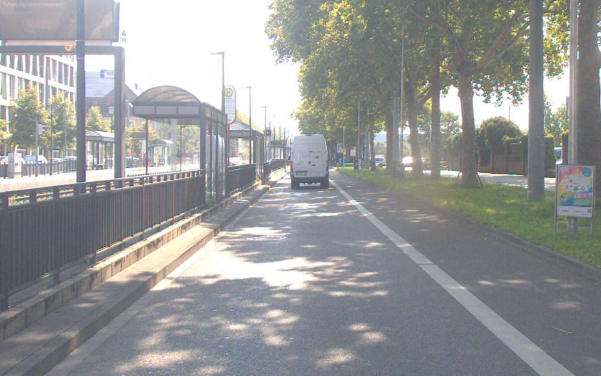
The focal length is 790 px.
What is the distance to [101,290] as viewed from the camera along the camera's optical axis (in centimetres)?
890

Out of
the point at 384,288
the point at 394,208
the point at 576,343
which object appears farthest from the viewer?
the point at 394,208

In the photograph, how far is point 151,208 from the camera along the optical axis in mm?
13070

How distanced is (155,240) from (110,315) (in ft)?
16.1

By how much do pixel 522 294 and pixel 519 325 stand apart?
161 centimetres

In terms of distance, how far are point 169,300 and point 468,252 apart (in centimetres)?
554

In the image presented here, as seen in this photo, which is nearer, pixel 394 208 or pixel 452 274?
pixel 452 274

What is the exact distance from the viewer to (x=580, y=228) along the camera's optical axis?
1427cm

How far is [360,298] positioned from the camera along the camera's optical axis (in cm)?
880

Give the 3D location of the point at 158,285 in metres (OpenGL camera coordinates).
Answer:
(-1.76, -1.15, -9.99)

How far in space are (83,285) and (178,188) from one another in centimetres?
733

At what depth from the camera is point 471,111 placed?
111 ft

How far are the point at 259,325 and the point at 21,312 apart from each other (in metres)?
2.08

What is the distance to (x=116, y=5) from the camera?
11662mm

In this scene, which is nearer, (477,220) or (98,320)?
(98,320)

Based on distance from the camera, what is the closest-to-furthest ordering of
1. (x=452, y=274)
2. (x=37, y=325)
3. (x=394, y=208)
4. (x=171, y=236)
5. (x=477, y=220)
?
(x=37, y=325), (x=452, y=274), (x=171, y=236), (x=477, y=220), (x=394, y=208)

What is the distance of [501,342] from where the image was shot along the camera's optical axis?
6.65 m

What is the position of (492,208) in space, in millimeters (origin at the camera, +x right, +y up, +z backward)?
(4939, -508, -20273)

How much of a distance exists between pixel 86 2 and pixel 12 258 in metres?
5.56

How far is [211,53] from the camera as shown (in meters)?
26.5

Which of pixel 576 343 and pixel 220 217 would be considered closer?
pixel 576 343

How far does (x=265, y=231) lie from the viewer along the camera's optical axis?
57.4ft

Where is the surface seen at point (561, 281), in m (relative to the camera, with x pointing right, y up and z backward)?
(3.19, -1.08, -9.59)
